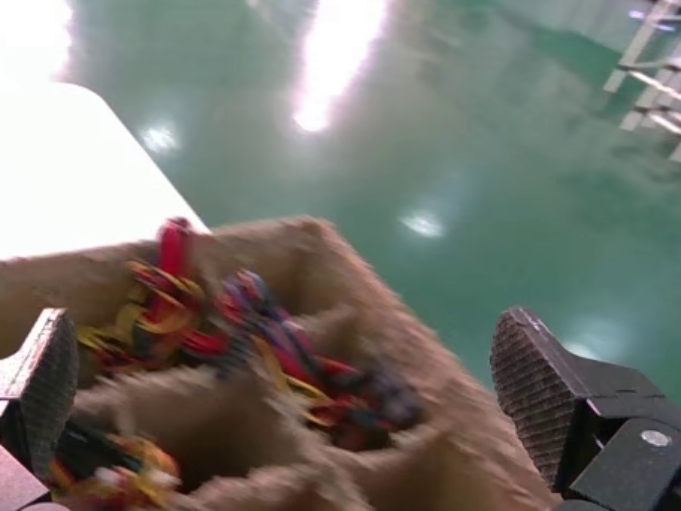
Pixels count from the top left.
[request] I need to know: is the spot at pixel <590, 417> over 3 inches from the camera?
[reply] Yes
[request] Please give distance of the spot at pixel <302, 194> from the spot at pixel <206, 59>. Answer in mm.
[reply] Looks like 1043 millimetres.
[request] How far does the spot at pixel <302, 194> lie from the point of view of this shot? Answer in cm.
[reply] About 252.1 centimetres from the camera.
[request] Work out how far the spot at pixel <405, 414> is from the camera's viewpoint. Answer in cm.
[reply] Depth: 39.6 centimetres.
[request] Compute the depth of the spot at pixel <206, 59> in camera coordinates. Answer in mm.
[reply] Depth: 3107 millimetres.
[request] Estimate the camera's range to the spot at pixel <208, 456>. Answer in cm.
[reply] Looks like 39.6 centimetres.
